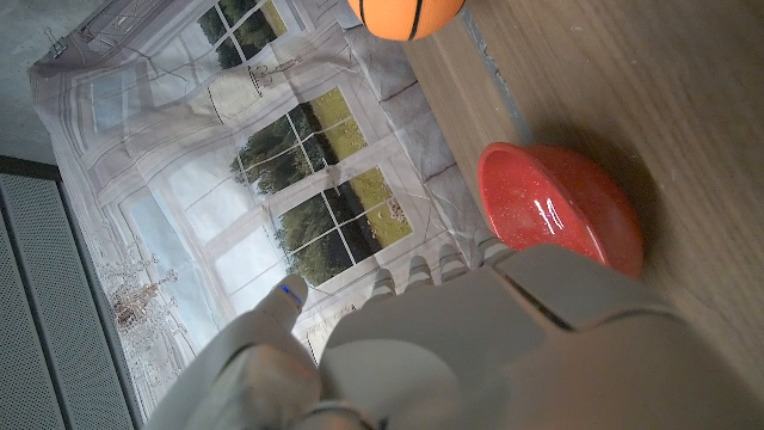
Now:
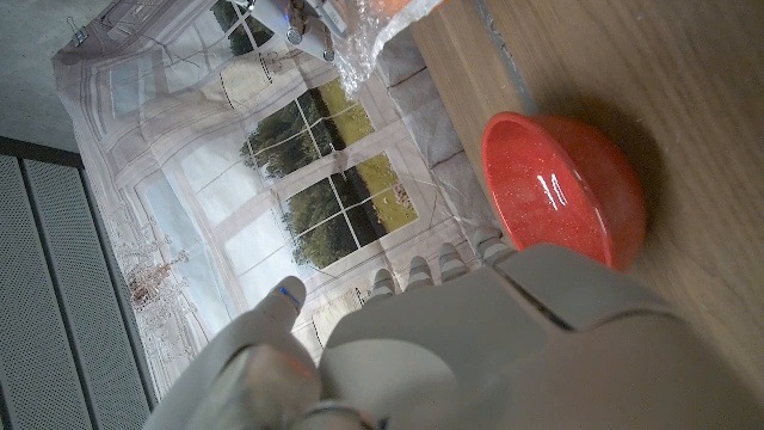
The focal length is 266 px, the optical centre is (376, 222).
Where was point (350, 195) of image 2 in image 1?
[344, 210]
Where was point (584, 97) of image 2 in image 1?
[579, 128]
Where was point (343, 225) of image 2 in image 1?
[337, 241]
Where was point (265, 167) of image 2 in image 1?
[256, 183]
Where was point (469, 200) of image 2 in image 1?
[463, 213]
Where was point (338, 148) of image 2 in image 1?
[331, 163]
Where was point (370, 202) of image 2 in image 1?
[364, 217]
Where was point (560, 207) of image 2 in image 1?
[556, 230]
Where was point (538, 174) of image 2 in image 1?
[534, 198]
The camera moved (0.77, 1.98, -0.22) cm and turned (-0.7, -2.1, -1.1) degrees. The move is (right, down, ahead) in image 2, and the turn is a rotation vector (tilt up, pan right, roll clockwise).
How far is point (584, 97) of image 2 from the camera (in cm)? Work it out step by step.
Match in image 1: (579, 128)
Lens distortion: small, but non-square pixels can throw off triangulation
Depth by eye ≈ 19.1 cm
